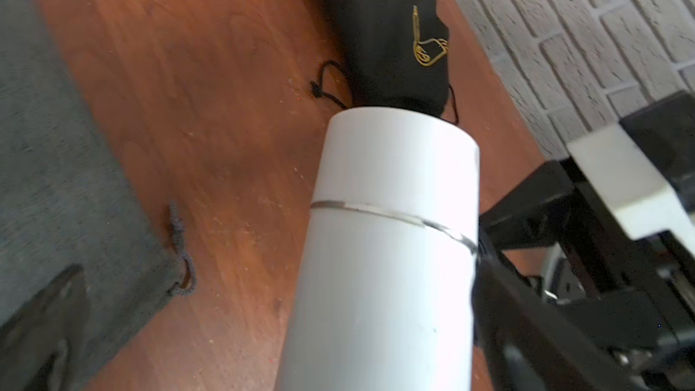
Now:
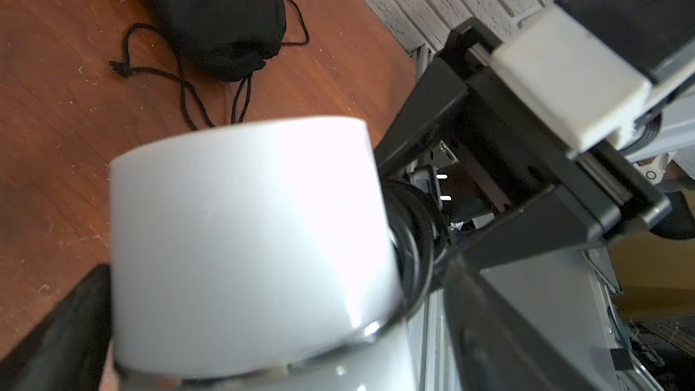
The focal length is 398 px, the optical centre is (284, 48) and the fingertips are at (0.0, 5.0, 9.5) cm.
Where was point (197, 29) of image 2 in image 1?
[380, 78]
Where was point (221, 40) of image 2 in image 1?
[397, 92]
